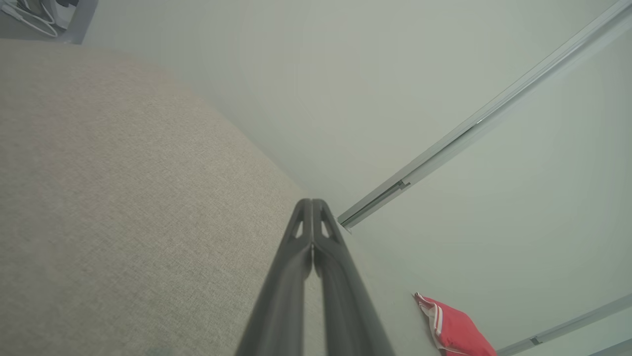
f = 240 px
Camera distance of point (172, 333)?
around 157 millimeters
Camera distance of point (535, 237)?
around 796 millimeters
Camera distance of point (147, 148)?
around 248 millimeters
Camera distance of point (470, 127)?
around 683 millimeters
